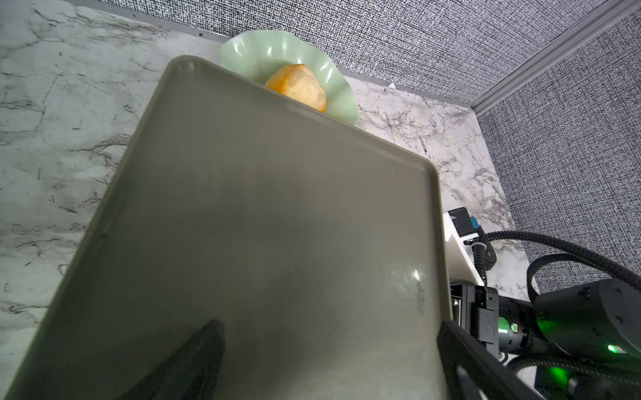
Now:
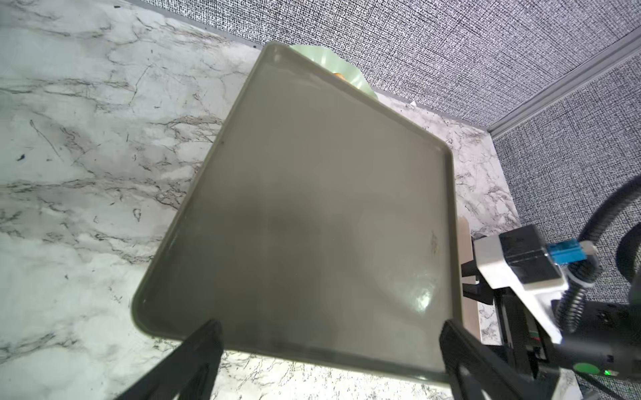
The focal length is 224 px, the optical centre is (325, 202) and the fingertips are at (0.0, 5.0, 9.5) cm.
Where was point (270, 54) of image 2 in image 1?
[179, 68]
